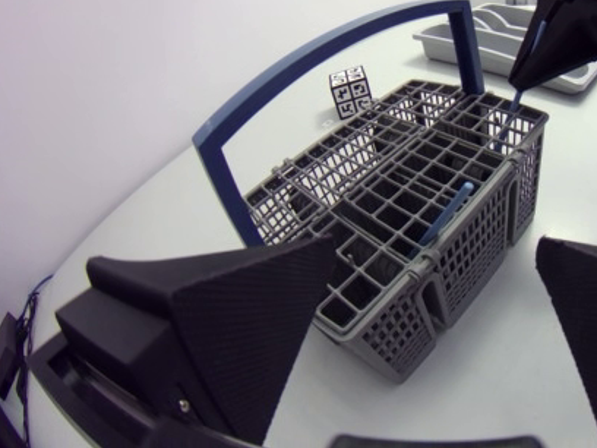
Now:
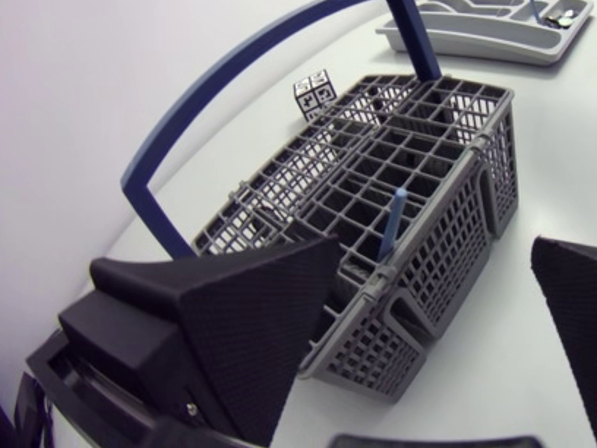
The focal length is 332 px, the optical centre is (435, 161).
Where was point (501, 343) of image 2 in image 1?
[505, 338]
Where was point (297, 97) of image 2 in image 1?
[333, 88]
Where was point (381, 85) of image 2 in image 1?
[426, 91]
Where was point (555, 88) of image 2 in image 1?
[577, 116]
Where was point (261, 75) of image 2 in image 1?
hidden
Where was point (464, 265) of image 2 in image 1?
[483, 264]
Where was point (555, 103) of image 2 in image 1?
[575, 130]
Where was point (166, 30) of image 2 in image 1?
[208, 1]
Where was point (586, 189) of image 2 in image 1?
[595, 212]
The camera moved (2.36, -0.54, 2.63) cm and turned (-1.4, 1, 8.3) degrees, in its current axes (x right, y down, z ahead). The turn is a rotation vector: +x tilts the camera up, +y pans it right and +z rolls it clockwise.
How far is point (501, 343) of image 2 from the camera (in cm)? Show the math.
In image 1: (505, 338)
Lens distortion: too large to triangulate
Estimated depth ≈ 21.1 cm
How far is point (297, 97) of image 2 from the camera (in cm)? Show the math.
In image 1: (333, 88)
Lens distortion: too large to triangulate
Estimated depth ≈ 45.7 cm
